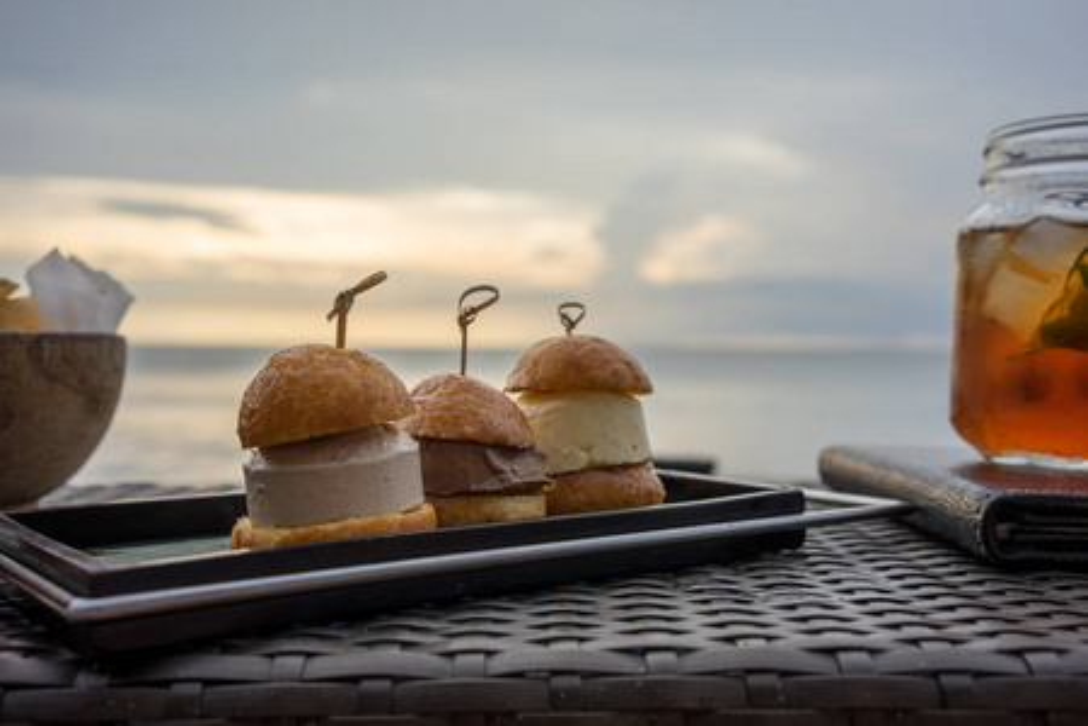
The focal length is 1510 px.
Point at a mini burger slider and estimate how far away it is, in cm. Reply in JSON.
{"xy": [327, 451], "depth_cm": 40.6}
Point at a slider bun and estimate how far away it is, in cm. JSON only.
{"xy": [332, 528], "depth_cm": 39.7}
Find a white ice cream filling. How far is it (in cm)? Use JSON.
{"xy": [334, 477], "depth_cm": 40.1}
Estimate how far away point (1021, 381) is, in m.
0.51
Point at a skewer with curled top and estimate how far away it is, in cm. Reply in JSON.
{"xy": [472, 315], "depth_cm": 48.3}
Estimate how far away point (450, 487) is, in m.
0.43
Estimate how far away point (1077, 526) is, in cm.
43.1
